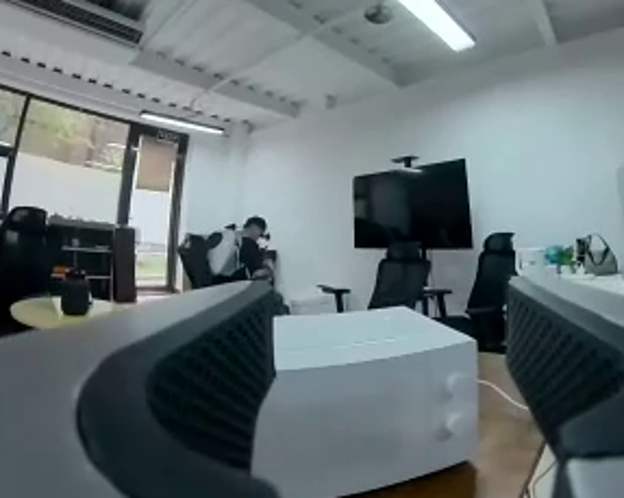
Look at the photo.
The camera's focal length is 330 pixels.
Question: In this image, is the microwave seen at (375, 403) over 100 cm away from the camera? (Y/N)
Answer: N

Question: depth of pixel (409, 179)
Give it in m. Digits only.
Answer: 2.683

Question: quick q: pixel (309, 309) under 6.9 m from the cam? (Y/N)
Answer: Y

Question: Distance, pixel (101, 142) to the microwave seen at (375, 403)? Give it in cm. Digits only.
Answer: 516.6

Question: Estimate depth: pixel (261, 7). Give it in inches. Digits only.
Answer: 77.8

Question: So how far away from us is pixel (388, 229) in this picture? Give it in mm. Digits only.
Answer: 2884

